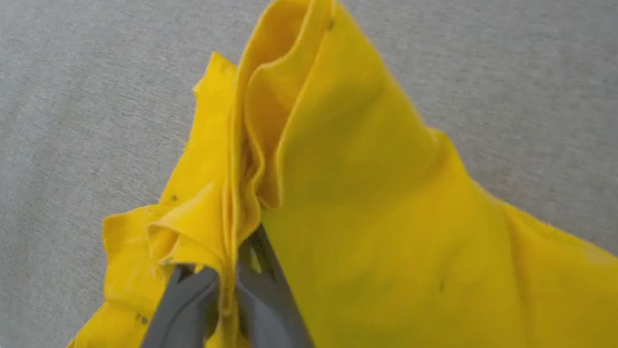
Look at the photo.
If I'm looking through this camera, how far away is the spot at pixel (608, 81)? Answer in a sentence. Along the camera's viewing axis, the spot at pixel (608, 81) is 18.3 centimetres out.
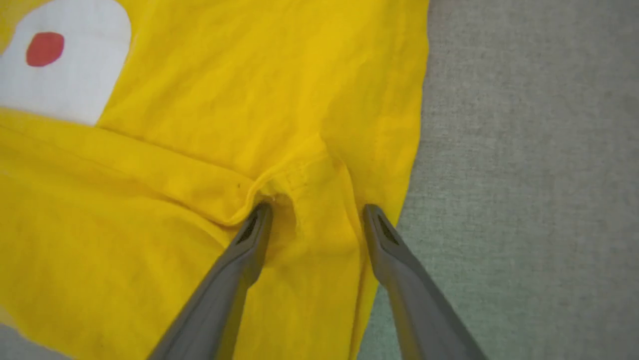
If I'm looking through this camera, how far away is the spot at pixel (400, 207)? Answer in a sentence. Along the camera's viewing axis, the spot at pixel (400, 207) is 10.0 centimetres out.
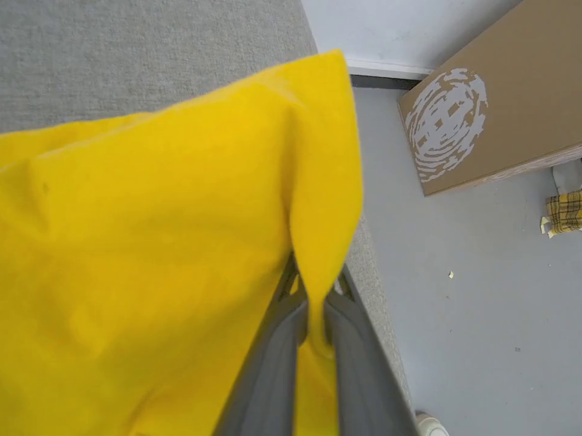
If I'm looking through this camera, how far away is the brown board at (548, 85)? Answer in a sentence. Along the camera's viewing axis, the brown board at (548, 85) is 40.3 centimetres out.
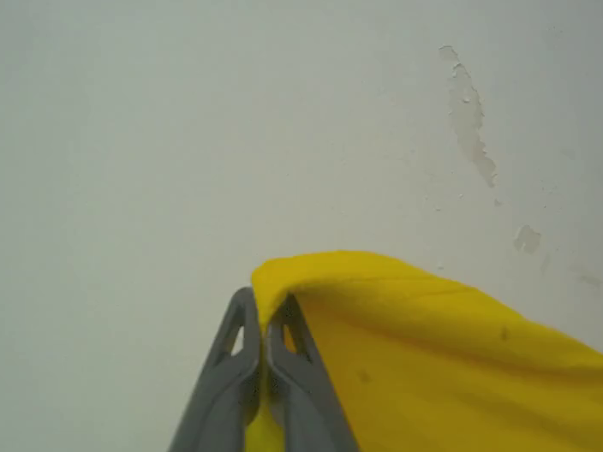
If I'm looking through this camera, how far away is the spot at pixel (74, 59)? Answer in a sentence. Along the camera's viewing axis, the spot at pixel (74, 59) is 28.3 centimetres out.
